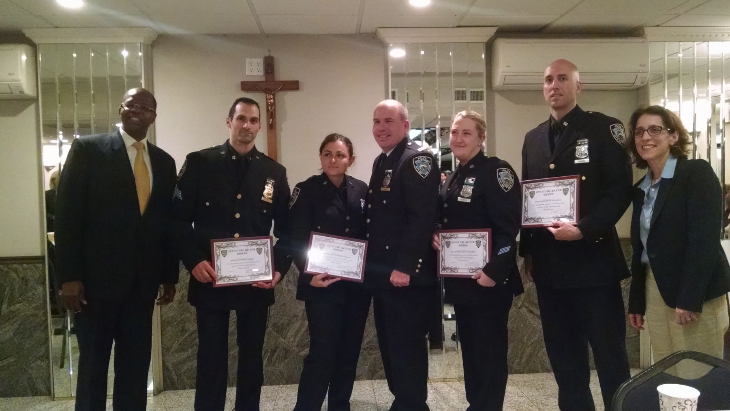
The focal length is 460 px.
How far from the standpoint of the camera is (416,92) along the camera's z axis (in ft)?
11.0

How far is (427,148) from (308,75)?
1518mm

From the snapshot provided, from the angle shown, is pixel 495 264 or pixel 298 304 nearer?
pixel 495 264

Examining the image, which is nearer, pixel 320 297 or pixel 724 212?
pixel 320 297

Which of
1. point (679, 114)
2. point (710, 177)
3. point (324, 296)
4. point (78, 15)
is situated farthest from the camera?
point (679, 114)

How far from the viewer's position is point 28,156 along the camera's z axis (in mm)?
3274

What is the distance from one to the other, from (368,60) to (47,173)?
2368mm

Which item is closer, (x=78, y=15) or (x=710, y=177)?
(x=710, y=177)

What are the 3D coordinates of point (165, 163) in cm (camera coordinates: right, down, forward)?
(-100, -21, 237)

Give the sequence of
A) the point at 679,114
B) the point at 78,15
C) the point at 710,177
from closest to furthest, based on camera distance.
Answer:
the point at 710,177
the point at 78,15
the point at 679,114

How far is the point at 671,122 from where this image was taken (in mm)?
1889

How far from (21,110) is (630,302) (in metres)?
3.92

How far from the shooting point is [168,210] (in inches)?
91.5

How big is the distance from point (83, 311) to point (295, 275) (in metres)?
1.37

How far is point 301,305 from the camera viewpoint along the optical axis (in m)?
3.26

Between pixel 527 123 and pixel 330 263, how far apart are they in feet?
6.81

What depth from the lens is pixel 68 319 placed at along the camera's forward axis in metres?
3.23

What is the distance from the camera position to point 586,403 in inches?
83.1

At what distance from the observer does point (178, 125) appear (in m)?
3.34

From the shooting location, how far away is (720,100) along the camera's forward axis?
3.42 meters

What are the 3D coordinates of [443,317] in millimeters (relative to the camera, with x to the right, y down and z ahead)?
(582, 823, 3393)

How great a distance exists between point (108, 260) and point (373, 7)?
6.76 ft

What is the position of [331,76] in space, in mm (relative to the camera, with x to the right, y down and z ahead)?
(-240, -940, 3393)
